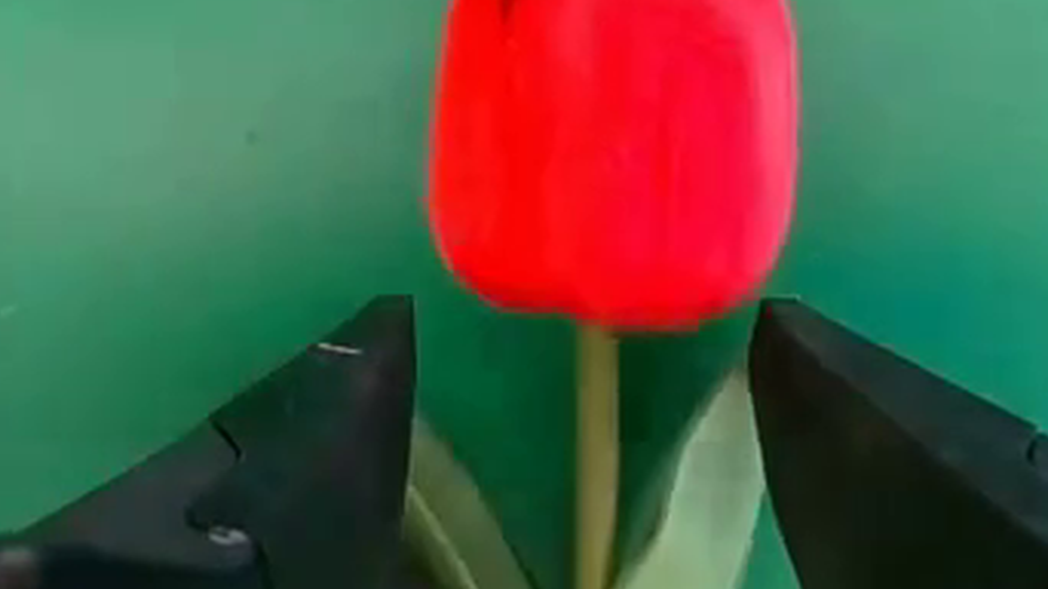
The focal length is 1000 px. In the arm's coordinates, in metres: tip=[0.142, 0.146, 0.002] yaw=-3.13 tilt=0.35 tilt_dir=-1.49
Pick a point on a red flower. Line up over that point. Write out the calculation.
Red flower: pixel (614, 102)
Where the gripper would land: (547, 324)
Offset right in the image ≈ 0.005 m
Offset up in the image ≈ 0.026 m
Image right, in the arm's axes = (cos(yaw), sin(yaw)) = (cos(-3.13), sin(-3.13)) = (-1.000, -0.012)
Image up, in the arm's axes = (-sin(yaw), cos(yaw)) = (0.012, -1.000)
Move = offset right · image right + offset up · image up = 0.005 · (-1.000, -0.012) + 0.026 · (0.012, -1.000) = (-0.005, -0.026) m
New position = tip + move = (0.142, 0.146) + (-0.005, -0.026) = (0.137, 0.120) m
Length of the move = √((-0.005)² + (-0.026)²) = 0.026 m
Lined up to begin with (within 0.02 m)? 0.026 ≥ 0.02, so no
